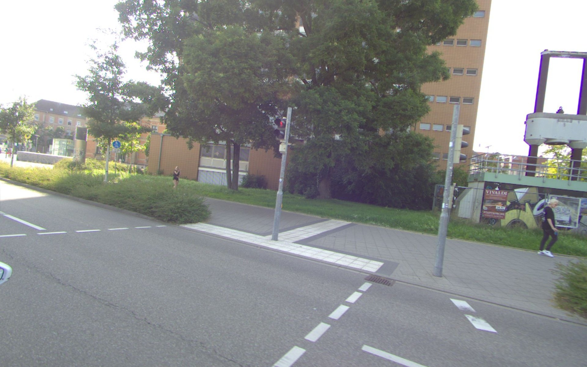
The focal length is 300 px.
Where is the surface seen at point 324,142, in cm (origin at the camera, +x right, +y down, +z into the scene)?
(141, -223, 1435)

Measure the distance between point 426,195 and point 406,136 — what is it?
7.29 metres

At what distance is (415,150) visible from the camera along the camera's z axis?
15694 millimetres

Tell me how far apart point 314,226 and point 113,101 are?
9049mm

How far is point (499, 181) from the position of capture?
1392 centimetres

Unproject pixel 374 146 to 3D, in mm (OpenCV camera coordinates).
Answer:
(4207, -2274, 15960)

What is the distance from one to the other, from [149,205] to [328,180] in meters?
12.8

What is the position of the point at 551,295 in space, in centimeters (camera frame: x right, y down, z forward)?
(493, 193, 580)

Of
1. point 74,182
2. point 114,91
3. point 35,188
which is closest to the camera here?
point 114,91

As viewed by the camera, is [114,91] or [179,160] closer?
[114,91]

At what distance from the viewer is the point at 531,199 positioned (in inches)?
537

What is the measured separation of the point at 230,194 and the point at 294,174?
347 inches

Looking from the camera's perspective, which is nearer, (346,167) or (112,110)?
(112,110)

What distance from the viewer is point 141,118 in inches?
517

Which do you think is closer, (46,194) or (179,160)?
(46,194)

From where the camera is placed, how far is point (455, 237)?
1131 cm

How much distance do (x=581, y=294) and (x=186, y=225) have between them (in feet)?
29.6

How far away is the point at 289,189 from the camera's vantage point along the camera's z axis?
28.6 meters

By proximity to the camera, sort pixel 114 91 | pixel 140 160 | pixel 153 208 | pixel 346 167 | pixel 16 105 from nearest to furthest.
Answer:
pixel 153 208, pixel 114 91, pixel 16 105, pixel 346 167, pixel 140 160

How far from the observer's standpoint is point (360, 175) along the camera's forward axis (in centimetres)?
2221

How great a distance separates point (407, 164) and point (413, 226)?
190 inches

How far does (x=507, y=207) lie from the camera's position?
42.9 ft

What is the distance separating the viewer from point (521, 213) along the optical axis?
44.9 ft
